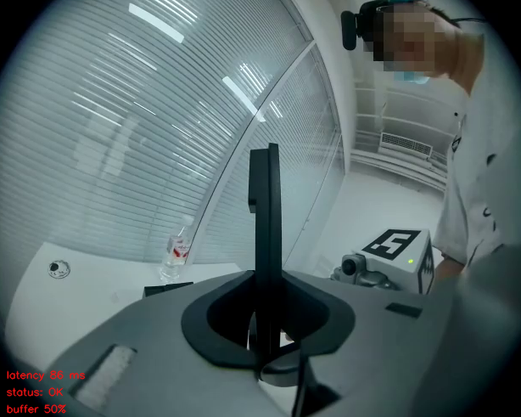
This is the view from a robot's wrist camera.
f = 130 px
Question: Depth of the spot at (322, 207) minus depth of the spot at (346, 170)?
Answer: Looks like -0.44 m.

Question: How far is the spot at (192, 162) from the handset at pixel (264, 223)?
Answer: roughly 0.42 m

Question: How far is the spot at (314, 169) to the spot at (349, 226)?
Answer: Around 1.64 m, point to point.

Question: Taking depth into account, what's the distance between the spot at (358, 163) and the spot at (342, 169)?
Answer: 0.73 m

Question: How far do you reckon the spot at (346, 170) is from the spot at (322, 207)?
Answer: I'd say 1.15 m.

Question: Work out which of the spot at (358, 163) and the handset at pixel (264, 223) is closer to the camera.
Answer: It looks like the handset at pixel (264, 223) is nearer.

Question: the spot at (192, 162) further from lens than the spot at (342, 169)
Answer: No.

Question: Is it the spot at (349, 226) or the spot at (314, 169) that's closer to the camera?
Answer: Looks like the spot at (314, 169).

